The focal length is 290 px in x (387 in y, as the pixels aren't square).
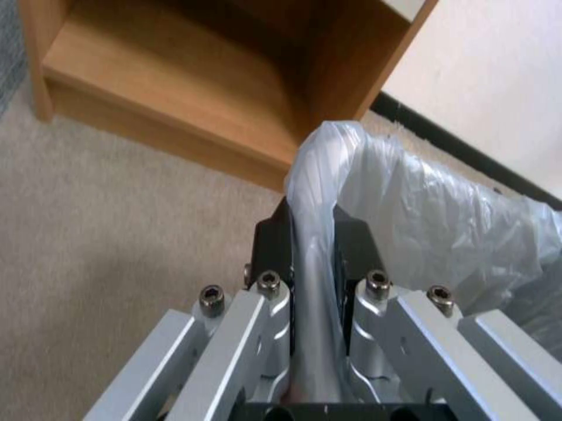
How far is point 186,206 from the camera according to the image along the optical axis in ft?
1.342

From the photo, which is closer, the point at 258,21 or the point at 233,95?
the point at 233,95

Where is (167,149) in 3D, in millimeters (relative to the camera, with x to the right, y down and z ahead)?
(-168, -67, 424)

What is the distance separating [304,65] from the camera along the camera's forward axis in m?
0.594

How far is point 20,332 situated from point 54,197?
11.7 centimetres

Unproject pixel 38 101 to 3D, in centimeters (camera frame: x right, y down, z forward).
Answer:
(-29.6, -9.9, 34.7)

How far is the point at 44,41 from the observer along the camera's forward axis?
319 mm

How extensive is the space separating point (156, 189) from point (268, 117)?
195 millimetres

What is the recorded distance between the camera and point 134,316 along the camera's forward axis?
32.5cm

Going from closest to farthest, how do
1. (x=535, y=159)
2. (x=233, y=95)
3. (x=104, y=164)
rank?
(x=104, y=164) < (x=233, y=95) < (x=535, y=159)

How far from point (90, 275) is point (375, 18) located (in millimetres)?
433

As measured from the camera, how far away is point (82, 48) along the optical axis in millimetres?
356

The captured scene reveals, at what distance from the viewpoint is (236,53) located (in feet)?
1.683

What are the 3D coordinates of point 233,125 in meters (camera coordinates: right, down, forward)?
(-0.071, -0.094, 0.426)

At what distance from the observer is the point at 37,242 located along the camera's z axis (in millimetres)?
307

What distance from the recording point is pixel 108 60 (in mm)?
366

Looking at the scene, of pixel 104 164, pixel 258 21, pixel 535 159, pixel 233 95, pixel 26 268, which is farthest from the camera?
pixel 535 159

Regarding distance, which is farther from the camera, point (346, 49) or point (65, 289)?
point (346, 49)

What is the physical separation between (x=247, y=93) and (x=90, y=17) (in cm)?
22.7

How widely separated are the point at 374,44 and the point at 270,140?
0.179 metres

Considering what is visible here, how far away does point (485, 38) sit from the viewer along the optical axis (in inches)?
28.73

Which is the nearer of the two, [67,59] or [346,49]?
[67,59]

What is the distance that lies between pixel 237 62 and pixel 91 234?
1.010ft
